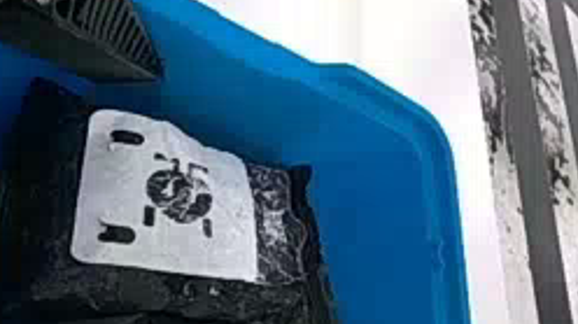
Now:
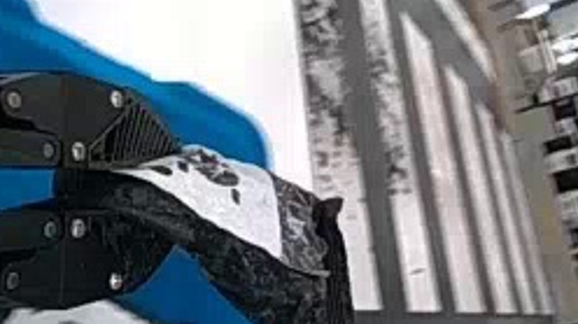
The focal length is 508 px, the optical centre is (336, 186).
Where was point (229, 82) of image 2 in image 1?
[391, 72]
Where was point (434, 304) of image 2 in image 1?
out of view
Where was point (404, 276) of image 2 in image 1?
[567, 297]
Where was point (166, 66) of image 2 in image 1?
[320, 53]
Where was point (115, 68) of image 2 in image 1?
[262, 44]
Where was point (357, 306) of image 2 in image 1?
out of view
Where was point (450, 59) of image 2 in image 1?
out of view
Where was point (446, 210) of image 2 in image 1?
out of view
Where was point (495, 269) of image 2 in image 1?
out of view
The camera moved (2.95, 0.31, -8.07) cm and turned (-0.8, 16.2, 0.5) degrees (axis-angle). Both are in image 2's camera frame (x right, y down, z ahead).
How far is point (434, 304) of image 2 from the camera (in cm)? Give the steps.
In image 1: out of view, so can't triangulate
Depth by eye ≈ 275.7 cm
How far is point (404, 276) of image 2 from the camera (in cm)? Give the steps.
In image 1: (567, 297)
Lens distortion: small
Corrected for the turn = (567, 297) rotated by (0.8, -16.2, -0.5) degrees = (410, 280)
Parallax in x = 410 - 404 = 6 px, too small to triangulate
Depth by eye ≈ 251.8 cm
